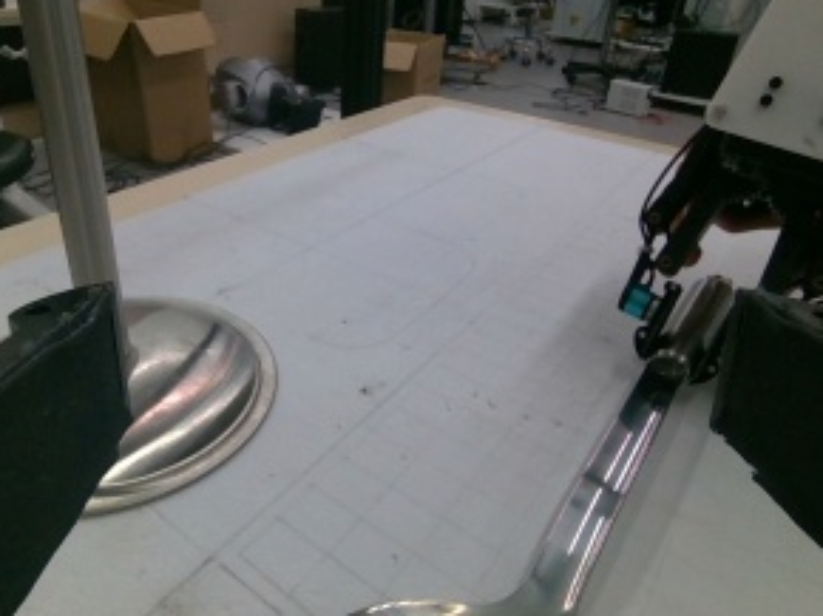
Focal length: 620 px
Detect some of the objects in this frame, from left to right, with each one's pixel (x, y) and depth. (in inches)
- black computer tower: [319, 32]; 124.9 in
- brown cardboard box: [412, 58]; 105.5 in
- black computer tower: [696, 63]; 131.4 in

